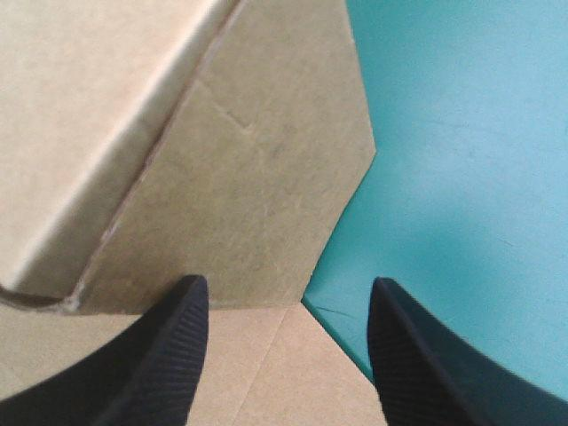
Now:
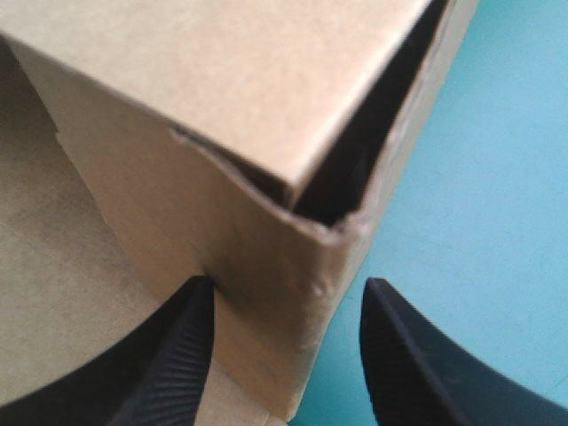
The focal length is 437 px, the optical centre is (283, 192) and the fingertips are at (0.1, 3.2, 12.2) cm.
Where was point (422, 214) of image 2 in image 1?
[447, 91]
